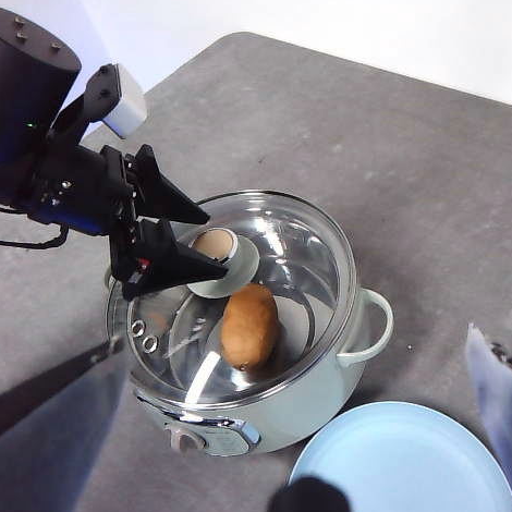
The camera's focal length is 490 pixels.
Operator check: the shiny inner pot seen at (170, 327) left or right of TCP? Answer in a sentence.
Relative to the gripper, the shiny inner pot seen at (170, 327) is on the left.
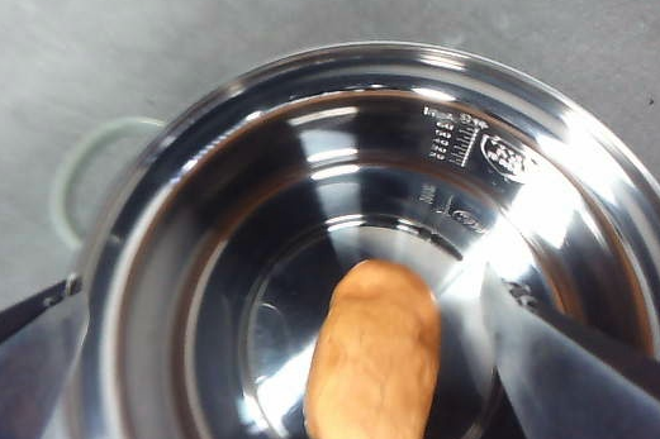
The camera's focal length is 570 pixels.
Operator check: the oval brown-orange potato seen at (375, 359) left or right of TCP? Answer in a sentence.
Relative to the gripper, the oval brown-orange potato seen at (375, 359) is on the right.
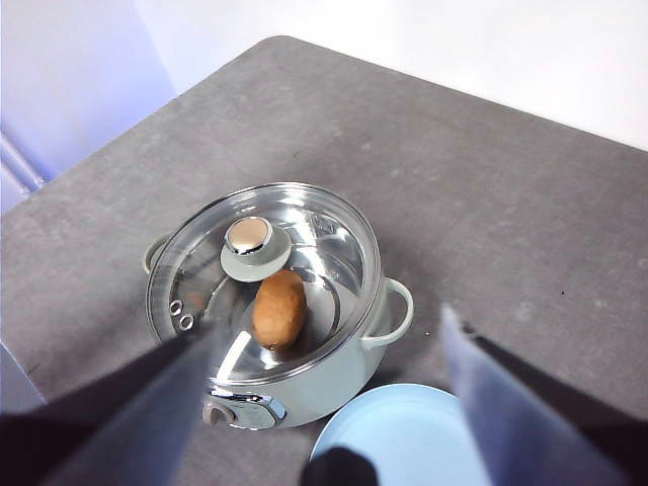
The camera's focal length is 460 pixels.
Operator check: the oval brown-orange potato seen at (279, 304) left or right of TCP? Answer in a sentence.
Relative to the gripper, the oval brown-orange potato seen at (279, 304) is on the left.
